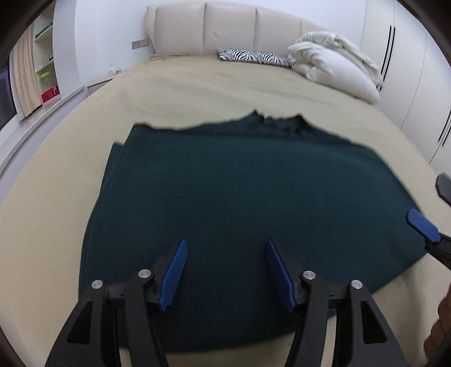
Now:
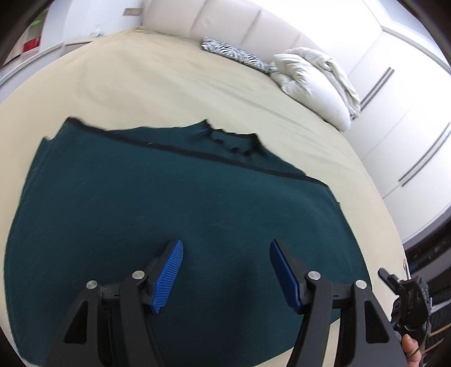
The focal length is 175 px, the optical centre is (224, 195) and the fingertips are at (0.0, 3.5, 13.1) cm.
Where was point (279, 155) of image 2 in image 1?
[324, 129]
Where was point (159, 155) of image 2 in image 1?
[228, 140]
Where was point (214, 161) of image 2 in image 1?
[273, 139]
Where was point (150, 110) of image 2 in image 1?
[204, 112]
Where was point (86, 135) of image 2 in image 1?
[157, 134]
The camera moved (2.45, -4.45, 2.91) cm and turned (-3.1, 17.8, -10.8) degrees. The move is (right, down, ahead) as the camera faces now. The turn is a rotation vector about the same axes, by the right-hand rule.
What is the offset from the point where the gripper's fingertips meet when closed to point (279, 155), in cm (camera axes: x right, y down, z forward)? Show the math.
Match in image 1: (324, 129)
Lens distortion: too large to triangulate
Estimated depth ≈ 34.2 cm
Right of the camera ≈ 11.2 cm
Down from the camera ≈ -8.3 cm
Offset = (right, down, depth) − fingertips = (11.2, -8.3, 34.2) − (0.0, 3.5, 13.1) = (11.2, -11.8, 21.1) cm
Between the fingers? no
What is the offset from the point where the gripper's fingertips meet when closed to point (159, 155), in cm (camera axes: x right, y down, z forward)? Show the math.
Match in image 1: (228, 140)
Lens distortion: small
Corrected for the turn = (228, 140) rotated by (3.1, -17.8, 10.8) degrees = (184, 124)
Disparity in y = 124 − 155 = -31 px
Pixels from centre = 124 − 195 = -71 px
Depth = (focal length × move down − pixels from centre × move ahead) ÷ disparity = (175 × (-4.45) − (-71) × 2.91) ÷ (-31) = (-778.75 − (-206.61)) ÷ (-31) = -572.14 ÷ (-31) = 18.5 cm
Right of the camera ≈ -7.3 cm
Down from the camera ≈ -4.5 cm
Offset = (right, down, depth) − fingertips = (-7.3, -4.5, 18.5) − (0.0, 3.5, 13.1) = (-7.3, -8.0, 5.4) cm
Between the fingers? no
